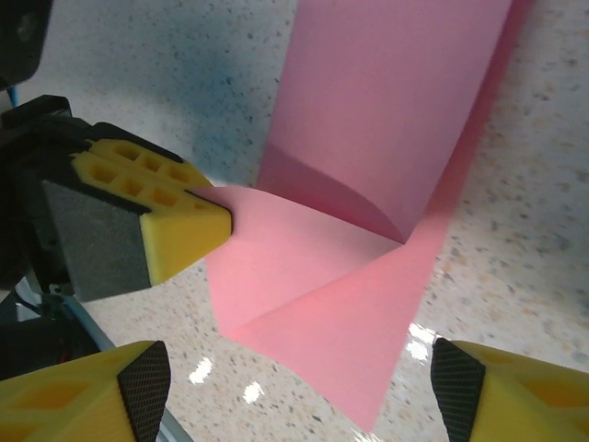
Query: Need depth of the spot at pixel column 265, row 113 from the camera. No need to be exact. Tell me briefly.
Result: The spot at pixel column 265, row 113 sits 18 cm from the camera.
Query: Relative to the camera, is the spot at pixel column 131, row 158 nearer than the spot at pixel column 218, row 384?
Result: Yes
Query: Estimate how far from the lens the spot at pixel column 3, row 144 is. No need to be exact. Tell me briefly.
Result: The spot at pixel column 3, row 144 sits 13 cm from the camera.
